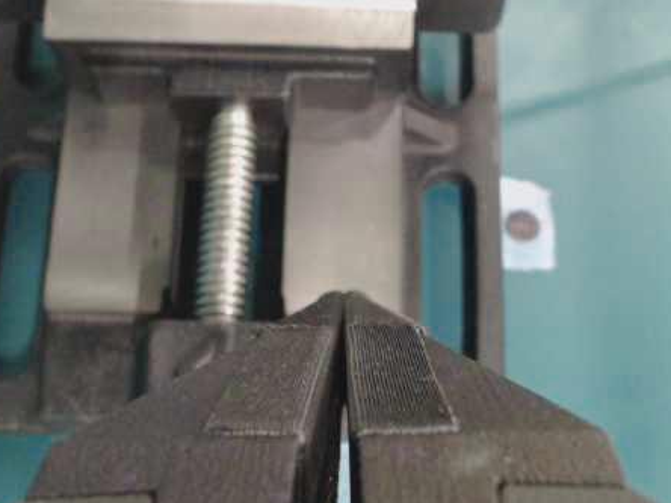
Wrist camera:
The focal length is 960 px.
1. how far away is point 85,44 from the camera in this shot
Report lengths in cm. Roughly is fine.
around 26 cm
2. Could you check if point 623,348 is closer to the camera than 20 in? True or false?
true
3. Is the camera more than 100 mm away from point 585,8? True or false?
true
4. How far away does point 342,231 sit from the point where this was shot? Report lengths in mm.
around 272 mm
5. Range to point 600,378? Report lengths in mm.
around 284 mm
